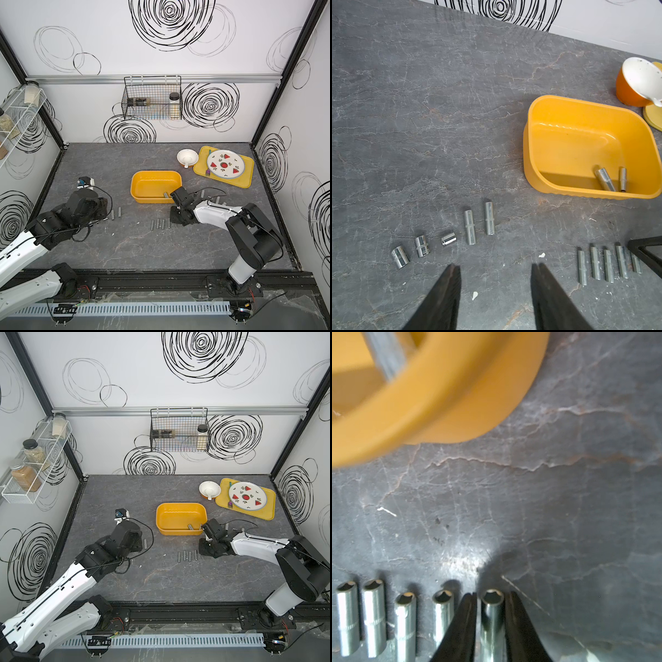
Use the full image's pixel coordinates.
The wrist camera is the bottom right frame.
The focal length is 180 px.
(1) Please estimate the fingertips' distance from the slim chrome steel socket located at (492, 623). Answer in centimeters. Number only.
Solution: 1.5
